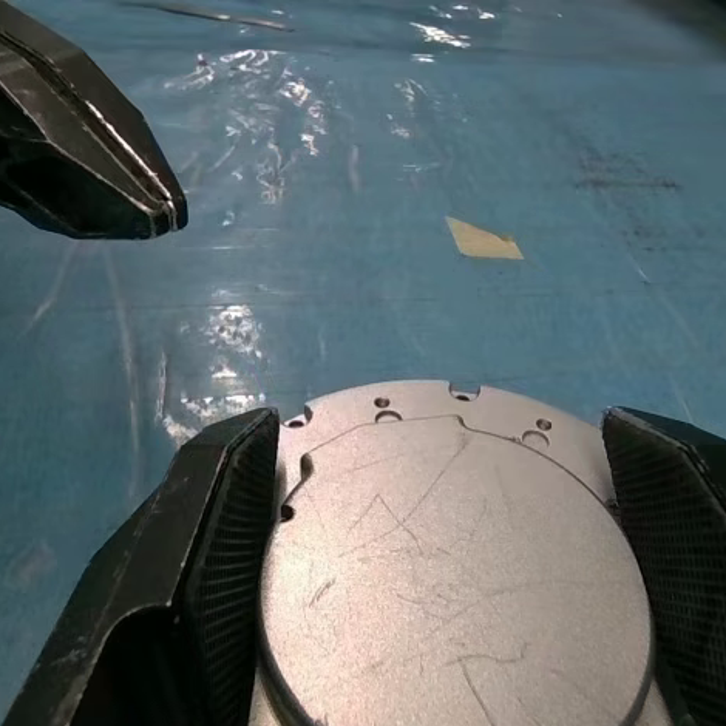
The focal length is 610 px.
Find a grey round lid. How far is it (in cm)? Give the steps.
Location: (451, 583)
Opposite edges: (266, 561), (634, 561)
Size in the image = 634 - 266 = 368 px
Real size ≈ 5.2 cm
Depth = focal length * real size / size in the image = 610 * 5.2 / 368 = 8.6 cm
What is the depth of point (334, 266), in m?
0.216
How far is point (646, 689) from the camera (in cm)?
7.3
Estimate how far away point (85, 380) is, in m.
0.168
